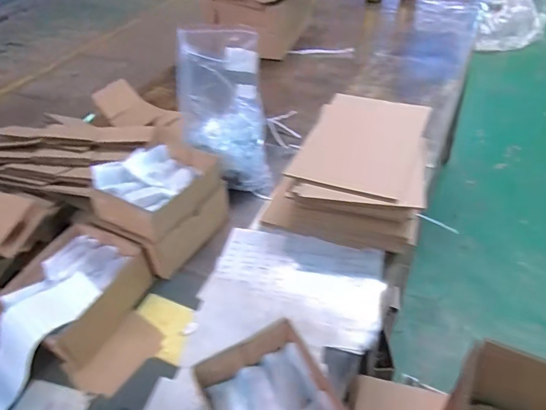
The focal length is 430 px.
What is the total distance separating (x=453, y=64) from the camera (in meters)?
1.266

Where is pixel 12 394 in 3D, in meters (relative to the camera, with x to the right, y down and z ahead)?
(-0.368, 0.267, 0.601)

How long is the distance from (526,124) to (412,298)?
4.476 ft

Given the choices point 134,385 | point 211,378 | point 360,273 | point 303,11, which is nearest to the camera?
point 211,378

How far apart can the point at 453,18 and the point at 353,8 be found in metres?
0.365

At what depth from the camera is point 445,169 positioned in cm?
207.9

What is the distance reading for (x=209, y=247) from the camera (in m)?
0.820

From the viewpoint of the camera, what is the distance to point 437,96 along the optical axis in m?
1.145

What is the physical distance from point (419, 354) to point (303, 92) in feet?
2.864

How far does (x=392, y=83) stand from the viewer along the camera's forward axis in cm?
118.9

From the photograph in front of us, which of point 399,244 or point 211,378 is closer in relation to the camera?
point 211,378

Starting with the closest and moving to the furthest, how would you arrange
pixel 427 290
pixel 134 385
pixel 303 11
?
1. pixel 134 385
2. pixel 303 11
3. pixel 427 290

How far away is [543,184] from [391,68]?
3.511 feet

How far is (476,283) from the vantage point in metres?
1.605

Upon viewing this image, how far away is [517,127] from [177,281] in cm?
220.9

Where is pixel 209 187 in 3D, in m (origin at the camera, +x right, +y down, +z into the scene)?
(-0.114, -0.031, 0.766)

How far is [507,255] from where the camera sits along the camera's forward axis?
1712mm

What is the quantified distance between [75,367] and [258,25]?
1.070 metres

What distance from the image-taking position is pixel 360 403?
78.0 cm

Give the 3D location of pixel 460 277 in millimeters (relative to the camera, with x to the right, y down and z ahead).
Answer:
(727, 280, 1652)

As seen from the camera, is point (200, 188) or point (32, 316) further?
point (200, 188)

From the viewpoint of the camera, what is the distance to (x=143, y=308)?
0.697 meters
